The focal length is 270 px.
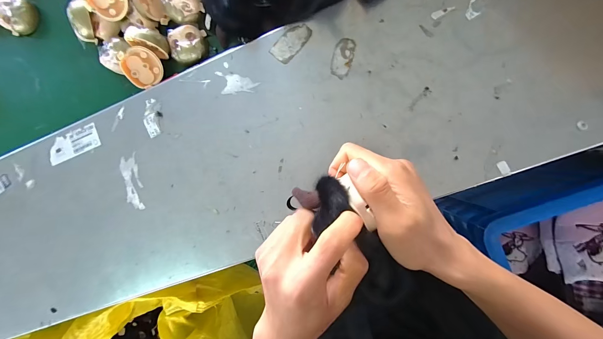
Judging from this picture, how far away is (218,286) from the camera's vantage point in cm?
52.5

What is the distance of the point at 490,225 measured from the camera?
17.68 inches

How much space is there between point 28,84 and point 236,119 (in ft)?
1.084

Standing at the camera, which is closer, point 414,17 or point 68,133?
point 414,17

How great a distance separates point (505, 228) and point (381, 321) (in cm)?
26.4

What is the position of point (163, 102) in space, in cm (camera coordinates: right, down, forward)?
(-17.2, -8.3, 34.0)

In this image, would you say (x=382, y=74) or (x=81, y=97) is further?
(x=81, y=97)

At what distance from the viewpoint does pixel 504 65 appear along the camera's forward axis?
27.6cm

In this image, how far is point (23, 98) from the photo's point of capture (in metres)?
0.411

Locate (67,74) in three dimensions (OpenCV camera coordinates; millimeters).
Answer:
(-332, -134, 387)

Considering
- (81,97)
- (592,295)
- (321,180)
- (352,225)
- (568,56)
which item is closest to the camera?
(352,225)

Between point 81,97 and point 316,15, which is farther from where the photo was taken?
point 81,97

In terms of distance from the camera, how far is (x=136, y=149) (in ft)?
1.135

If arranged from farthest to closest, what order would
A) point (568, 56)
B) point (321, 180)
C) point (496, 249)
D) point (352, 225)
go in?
point (496, 249) > point (568, 56) > point (321, 180) > point (352, 225)

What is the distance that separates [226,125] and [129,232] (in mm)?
184

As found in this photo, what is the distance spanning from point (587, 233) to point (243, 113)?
0.598 metres

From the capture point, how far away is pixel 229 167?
12.80 inches

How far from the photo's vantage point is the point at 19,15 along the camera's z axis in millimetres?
381

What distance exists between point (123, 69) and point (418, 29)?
355 mm

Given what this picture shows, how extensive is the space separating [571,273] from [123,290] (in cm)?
72.5

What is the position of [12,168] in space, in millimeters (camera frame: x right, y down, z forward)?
(-395, -2, 374)

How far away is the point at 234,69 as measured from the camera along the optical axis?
322mm

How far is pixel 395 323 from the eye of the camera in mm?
355
